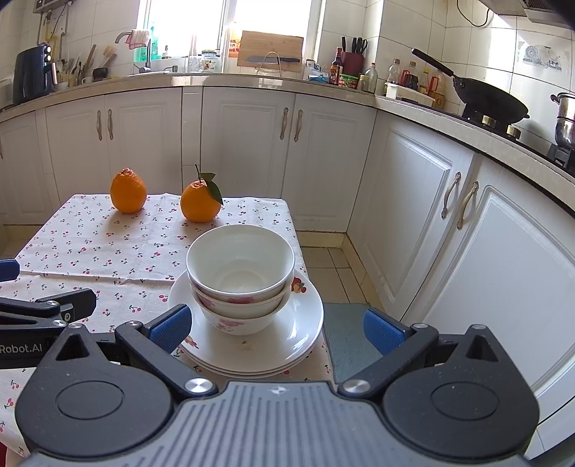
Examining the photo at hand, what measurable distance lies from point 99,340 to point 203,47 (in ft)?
5.347

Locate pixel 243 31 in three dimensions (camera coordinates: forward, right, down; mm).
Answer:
(1146, -196, -1222)

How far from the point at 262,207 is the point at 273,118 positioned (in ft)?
2.063

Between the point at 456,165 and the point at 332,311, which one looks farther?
the point at 332,311

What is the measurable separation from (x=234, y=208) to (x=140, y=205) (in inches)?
8.14

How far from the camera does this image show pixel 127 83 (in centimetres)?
81.5

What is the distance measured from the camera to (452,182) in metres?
0.604

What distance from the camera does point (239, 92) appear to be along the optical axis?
95.4 cm

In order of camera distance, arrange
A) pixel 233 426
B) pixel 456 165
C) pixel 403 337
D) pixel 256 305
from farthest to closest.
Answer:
1. pixel 456 165
2. pixel 256 305
3. pixel 403 337
4. pixel 233 426

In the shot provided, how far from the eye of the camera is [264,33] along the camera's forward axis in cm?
116.2

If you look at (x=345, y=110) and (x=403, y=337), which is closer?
(x=403, y=337)

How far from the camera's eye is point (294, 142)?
111.0 cm

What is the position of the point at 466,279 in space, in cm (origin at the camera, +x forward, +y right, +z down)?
(58.5, 50.4, 8.8)

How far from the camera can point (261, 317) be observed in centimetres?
25.5

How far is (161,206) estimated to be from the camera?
546 millimetres

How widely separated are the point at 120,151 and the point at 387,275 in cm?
128.0

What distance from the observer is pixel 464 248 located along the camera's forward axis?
0.599 m
